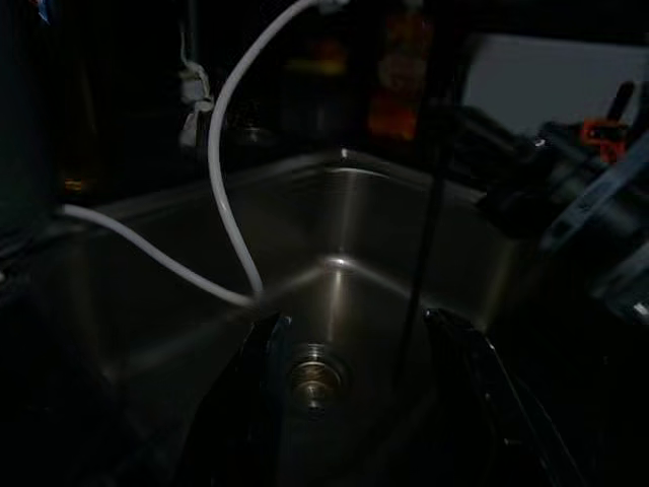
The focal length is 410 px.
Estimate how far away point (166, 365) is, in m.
0.49
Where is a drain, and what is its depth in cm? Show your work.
Pixel: (316, 374)
Edges: (292, 366), (343, 391)
Apparent size = sqrt((343 - 292)^2 + (391 - 366)^2) = 57 px
Physical size ≈ 7.5 cm
Distance = focal length * physical size / apparent size = 410 * 7.5 / 57 = 53.9 cm
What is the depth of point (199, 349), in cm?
52.5
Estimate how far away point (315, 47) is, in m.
0.64
